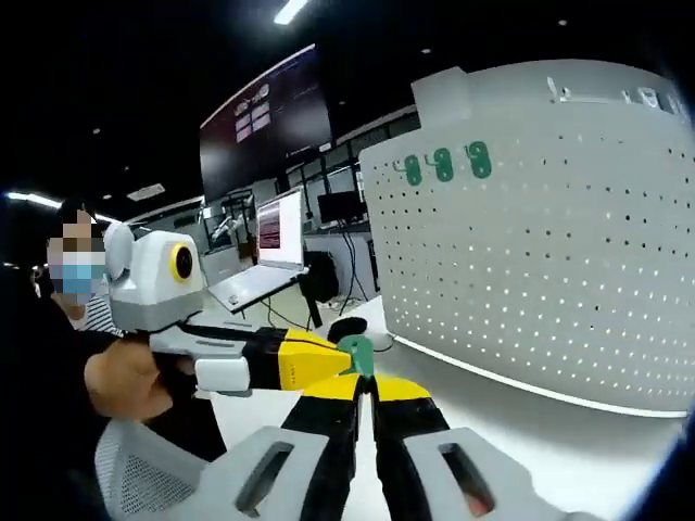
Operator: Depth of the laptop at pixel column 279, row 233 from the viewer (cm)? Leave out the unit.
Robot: 72.4
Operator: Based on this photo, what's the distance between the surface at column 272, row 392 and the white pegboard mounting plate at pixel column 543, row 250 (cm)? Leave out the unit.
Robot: 46.2
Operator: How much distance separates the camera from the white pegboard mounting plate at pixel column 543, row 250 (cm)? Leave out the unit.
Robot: 19.6
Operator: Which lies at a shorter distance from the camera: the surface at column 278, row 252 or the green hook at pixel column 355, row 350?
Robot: green hook at pixel column 355, row 350
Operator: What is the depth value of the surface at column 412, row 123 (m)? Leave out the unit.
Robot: 3.155
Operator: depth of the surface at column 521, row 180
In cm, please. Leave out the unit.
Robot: 19.3
